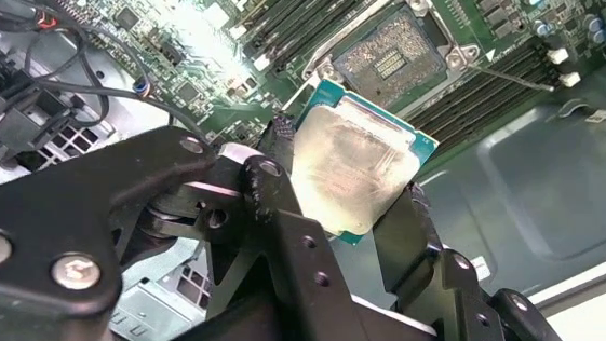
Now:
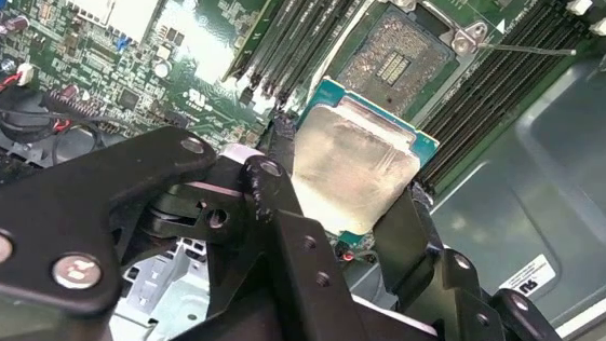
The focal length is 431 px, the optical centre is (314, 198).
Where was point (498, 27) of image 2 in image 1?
[488, 55]
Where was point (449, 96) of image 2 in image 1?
[430, 104]
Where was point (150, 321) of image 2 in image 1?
hidden
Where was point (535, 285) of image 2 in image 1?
hidden
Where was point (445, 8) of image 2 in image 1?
[450, 23]
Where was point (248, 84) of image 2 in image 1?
[254, 39]
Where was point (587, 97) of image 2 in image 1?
[543, 135]
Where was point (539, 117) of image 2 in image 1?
[499, 143]
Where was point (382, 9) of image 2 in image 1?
[397, 7]
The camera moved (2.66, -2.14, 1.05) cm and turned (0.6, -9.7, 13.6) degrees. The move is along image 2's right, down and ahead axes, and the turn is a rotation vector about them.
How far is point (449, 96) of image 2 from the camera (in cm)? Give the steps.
Match in image 1: (430, 104)
Lens distortion: small
With the camera's turn undone = (430, 104) rotated by (-0.6, 9.7, -13.6) degrees = (485, 68)
Disparity in x = 485 - 449 = 36 px
Pixels from centre = 485 - 314 = 171 px
Depth = (focal length * move right - pixels from centre * move ahead) / disparity = (431 * 2.66 - 171 * 1.05) / 36 = (1146.46 - 179.55) / 36 = 966.91 / 36 = 26.9 cm
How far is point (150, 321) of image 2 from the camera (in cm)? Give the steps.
Match in image 1: hidden, so can't triangulate
Estimated depth ~ 29.2 cm
